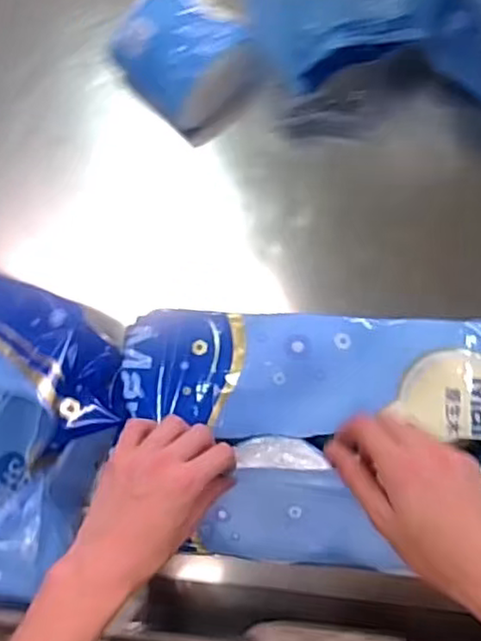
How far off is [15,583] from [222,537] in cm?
17.2

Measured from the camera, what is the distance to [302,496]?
535mm

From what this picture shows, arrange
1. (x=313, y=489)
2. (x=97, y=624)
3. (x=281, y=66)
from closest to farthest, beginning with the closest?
(x=97, y=624)
(x=313, y=489)
(x=281, y=66)

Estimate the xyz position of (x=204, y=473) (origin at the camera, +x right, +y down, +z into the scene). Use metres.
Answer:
(-0.026, 0.109, 0.474)

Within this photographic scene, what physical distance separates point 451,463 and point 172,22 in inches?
18.04

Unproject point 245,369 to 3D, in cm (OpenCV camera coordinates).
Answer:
(0.3, 4.1, 56.2)

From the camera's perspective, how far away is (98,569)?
1.408 feet

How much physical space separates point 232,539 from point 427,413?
7.48 inches

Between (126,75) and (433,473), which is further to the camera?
(126,75)

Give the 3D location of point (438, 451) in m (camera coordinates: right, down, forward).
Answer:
(0.132, 0.088, 0.457)

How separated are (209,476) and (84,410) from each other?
0.159 meters

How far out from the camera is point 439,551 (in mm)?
428

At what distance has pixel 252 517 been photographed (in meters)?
0.546

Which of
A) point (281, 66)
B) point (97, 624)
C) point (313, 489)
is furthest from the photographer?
point (281, 66)

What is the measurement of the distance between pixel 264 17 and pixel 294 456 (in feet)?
1.310

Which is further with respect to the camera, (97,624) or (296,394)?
(296,394)

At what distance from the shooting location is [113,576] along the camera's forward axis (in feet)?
1.414

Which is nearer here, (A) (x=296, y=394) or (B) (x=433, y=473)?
(B) (x=433, y=473)

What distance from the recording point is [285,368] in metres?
0.562

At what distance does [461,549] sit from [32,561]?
0.334 meters

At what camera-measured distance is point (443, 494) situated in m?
0.433

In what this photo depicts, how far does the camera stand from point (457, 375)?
0.557 metres

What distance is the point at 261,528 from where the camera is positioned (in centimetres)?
54.7
